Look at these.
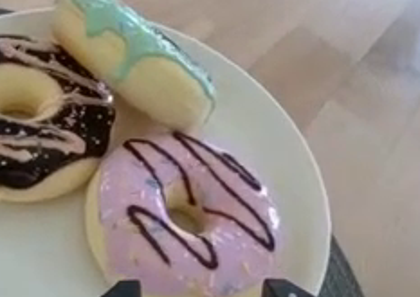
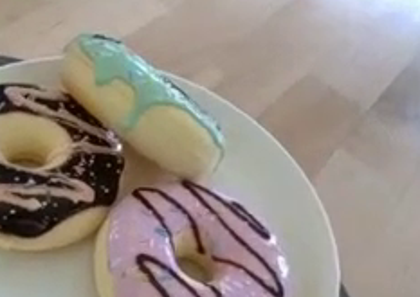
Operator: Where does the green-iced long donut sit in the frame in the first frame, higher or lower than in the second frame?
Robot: Higher
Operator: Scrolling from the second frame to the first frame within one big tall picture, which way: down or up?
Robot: Down
